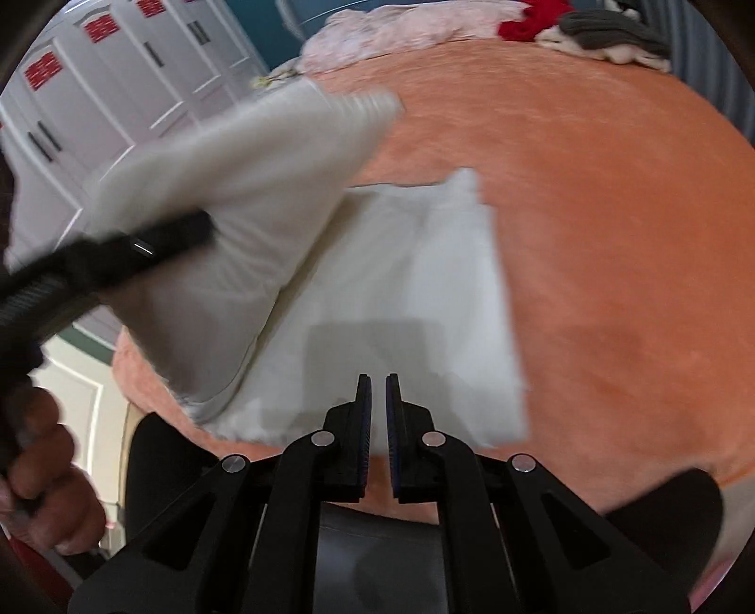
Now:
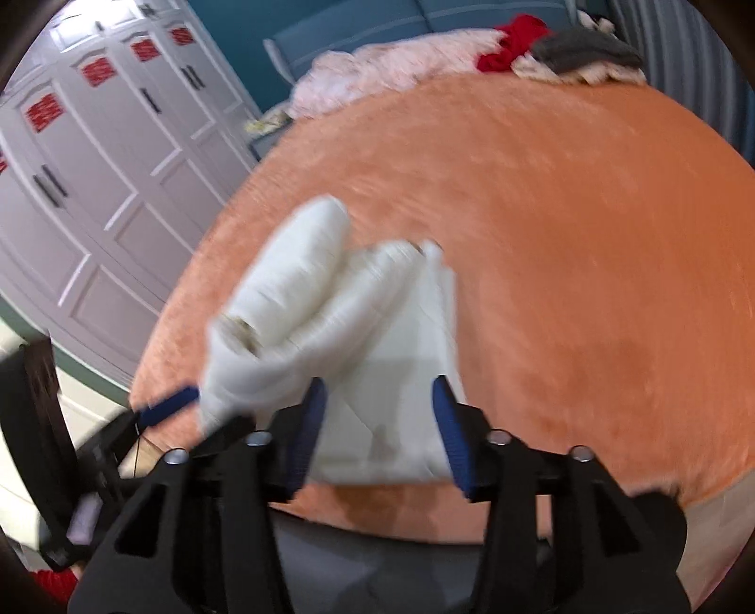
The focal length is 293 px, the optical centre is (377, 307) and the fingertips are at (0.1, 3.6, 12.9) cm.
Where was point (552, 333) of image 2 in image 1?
[601, 287]
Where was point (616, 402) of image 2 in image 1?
[670, 371]
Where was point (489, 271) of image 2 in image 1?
[526, 212]
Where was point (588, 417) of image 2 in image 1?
[643, 385]
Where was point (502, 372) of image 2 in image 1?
[551, 325]
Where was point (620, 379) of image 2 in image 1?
[672, 347]
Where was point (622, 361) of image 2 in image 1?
[671, 326]
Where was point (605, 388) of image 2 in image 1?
[657, 352]
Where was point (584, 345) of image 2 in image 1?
[633, 302]
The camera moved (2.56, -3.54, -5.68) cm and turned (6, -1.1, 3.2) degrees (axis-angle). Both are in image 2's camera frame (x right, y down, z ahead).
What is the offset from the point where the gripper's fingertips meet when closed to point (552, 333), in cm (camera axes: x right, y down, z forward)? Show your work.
Same point in image 1: (601, 287)
Lens distortion: too large to triangulate
Depth by eye ~ 25.8 cm
Right of the camera ~ 17.8 cm
Down from the camera ~ 2.6 cm
Offset = (right, down, depth) - fingertips = (17.8, 2.6, 25.8) - (0.1, 3.6, 12.9) = (17.7, -1.0, 12.9) cm
Would closing now pinch that exact spot? no
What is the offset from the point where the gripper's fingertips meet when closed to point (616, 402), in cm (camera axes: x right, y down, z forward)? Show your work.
Same point in image 1: (670, 371)
Lens distortion: too large to triangulate
Depth by eye ~ 19.0 cm
Right of the camera ~ 22.0 cm
Down from the camera ~ 8.7 cm
Offset = (right, down, depth) - fingertips = (22.0, 8.7, 19.0) - (0.1, 3.6, 12.9) = (21.9, 5.1, 6.1) cm
Would closing now pinch that exact spot? no
